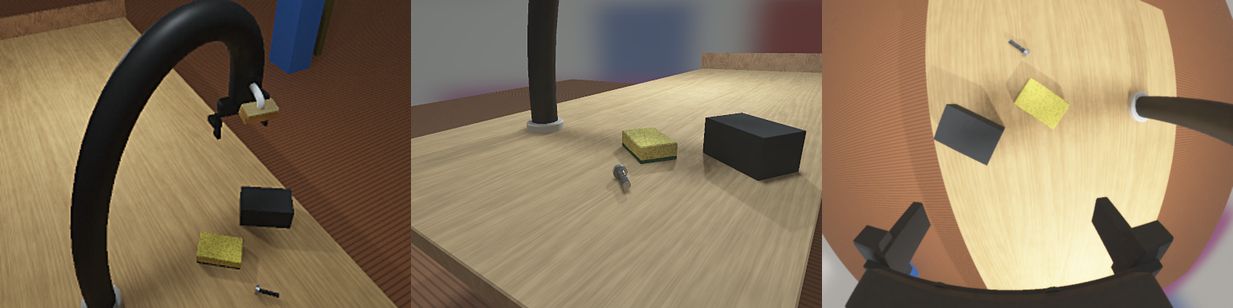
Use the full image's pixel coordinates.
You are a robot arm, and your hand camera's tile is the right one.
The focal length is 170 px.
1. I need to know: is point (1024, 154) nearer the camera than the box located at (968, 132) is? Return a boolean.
False
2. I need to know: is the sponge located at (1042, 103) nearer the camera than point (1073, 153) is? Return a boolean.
True
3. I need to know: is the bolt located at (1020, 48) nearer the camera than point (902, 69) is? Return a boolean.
True
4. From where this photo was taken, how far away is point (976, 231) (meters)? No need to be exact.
About 0.49m
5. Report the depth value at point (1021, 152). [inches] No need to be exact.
About 17in
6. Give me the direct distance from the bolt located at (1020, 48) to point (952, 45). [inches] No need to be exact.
About 7in
